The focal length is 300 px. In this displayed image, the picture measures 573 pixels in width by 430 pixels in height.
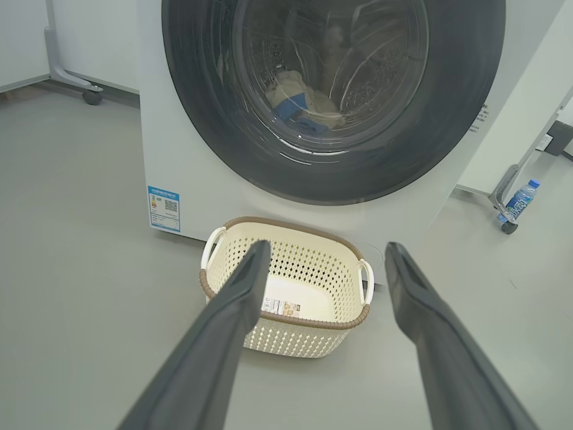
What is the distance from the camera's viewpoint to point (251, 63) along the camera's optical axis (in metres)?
0.533

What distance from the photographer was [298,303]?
2.176 feet

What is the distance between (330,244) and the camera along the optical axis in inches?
25.53

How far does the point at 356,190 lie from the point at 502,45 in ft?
0.986

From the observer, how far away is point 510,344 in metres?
0.674

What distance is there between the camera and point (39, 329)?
531mm

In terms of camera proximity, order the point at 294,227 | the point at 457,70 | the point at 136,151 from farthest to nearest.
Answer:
the point at 136,151, the point at 294,227, the point at 457,70

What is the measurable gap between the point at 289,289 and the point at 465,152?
469mm

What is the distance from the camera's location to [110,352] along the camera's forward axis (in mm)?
519

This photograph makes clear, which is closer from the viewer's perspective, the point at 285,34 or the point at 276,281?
the point at 285,34

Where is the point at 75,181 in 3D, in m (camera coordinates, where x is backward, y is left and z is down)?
(-0.872, 0.571, -0.090)

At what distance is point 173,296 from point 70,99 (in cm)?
112.7

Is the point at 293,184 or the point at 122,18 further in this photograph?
the point at 122,18

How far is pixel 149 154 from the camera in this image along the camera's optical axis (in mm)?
619

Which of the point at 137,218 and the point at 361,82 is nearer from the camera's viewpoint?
the point at 361,82

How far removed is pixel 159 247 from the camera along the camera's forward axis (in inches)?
28.92

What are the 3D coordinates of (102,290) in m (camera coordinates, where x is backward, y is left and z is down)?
(-0.614, 0.359, 0.149)

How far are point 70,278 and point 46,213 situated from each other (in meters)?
0.229

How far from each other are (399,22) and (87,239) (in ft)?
2.504

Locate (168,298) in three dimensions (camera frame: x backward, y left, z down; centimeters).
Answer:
(-62.3, 23.7, 17.0)

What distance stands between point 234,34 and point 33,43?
1.133 m

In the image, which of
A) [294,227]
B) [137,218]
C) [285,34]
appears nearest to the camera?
[285,34]

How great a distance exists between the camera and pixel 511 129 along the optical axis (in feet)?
3.606
